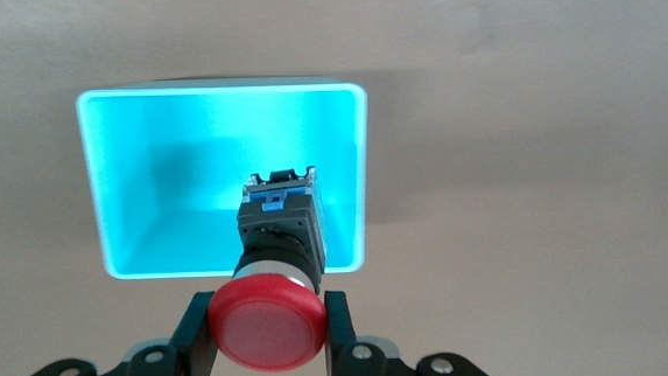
Q: Width across the red button, please. I need it in mm. A rough figure will do. Number only.
A: 35
Q: How far is the cyan box from me, looking through this camera in mm? A rough figure will do. Number only.
A: 303
Q: Depth estimate for the red button, please. I need it in mm. A rough figure will do. Number only.
A: 133
